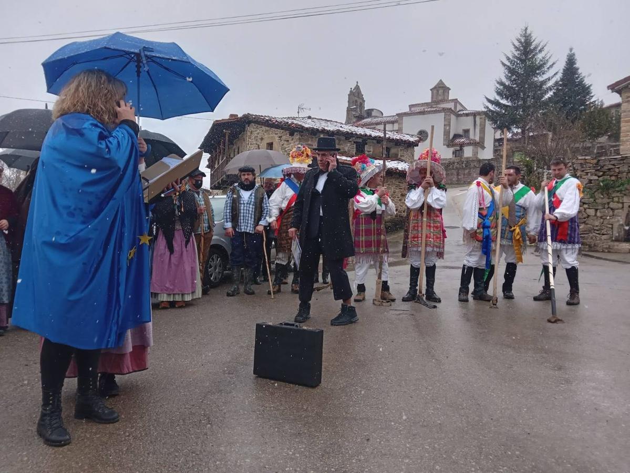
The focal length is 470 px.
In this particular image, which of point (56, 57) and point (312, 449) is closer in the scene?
point (312, 449)

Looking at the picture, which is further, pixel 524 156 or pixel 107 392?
pixel 524 156

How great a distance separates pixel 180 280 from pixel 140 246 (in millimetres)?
3484

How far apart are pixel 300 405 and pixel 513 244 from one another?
15.4ft

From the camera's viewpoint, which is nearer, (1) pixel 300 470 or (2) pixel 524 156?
(1) pixel 300 470

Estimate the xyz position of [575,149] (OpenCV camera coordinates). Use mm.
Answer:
(13952, -4665, 25469)

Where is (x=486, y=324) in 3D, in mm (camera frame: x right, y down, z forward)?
(1930, 988, 5332)

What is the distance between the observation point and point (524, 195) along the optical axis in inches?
270

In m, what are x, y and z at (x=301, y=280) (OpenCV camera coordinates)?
(-0.15, 0.49, 5.27)

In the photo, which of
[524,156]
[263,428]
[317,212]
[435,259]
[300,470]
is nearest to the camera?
[300,470]

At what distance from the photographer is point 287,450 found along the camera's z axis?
256cm

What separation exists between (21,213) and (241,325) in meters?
2.76

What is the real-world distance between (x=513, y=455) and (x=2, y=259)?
17.0ft

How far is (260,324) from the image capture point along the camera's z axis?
3627mm

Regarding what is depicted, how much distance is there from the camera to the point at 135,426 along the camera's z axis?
110 inches

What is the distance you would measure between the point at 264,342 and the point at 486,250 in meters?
4.00

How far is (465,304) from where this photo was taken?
6426mm

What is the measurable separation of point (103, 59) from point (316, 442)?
3497 mm

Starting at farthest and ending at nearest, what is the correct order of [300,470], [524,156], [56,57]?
1. [524,156]
2. [56,57]
3. [300,470]

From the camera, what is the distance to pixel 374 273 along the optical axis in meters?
9.51

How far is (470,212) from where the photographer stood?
6.40m

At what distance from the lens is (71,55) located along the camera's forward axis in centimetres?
358

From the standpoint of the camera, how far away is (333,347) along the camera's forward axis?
14.6ft
